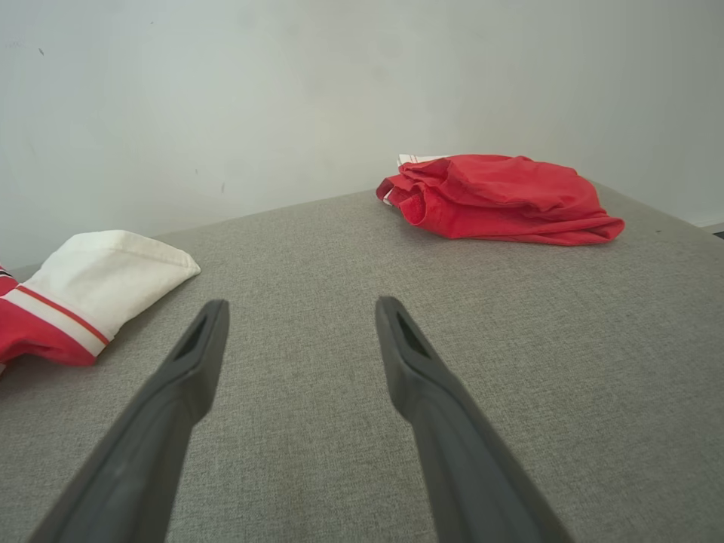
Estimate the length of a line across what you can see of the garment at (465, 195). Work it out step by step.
True span ≈ 19.3 cm
Edges: (377, 190), (599, 204)
Span in the image = √((599 - 377)² + (204 - 190)²) = 222 px
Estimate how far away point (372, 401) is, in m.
0.195
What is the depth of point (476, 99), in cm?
55.8
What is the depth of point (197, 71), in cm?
50.6
